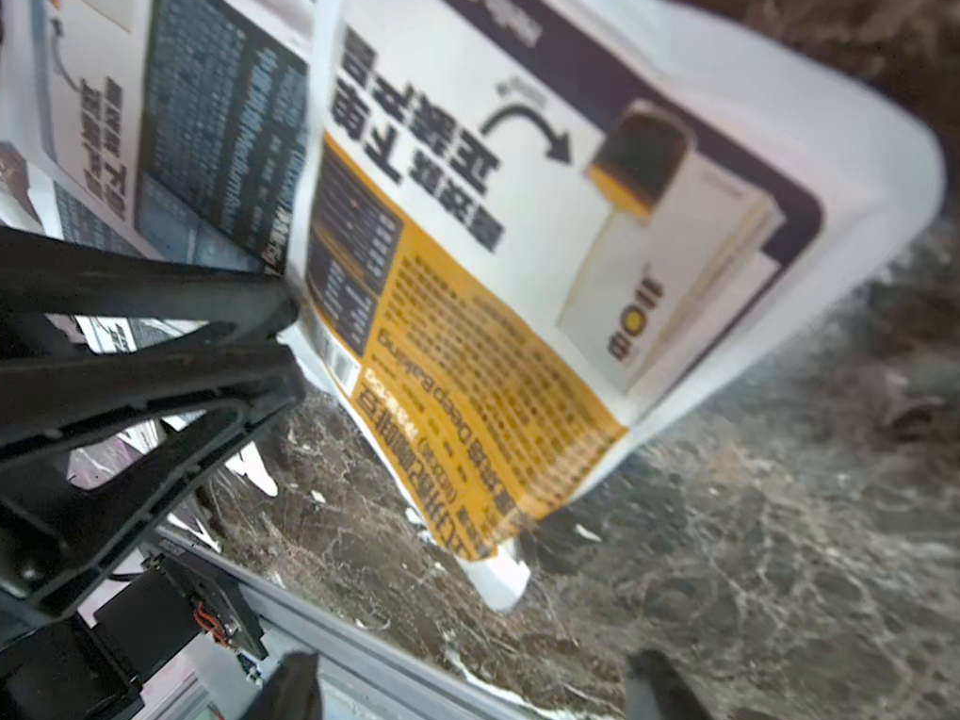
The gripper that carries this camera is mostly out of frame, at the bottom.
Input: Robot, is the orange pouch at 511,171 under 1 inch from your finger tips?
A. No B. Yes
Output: A
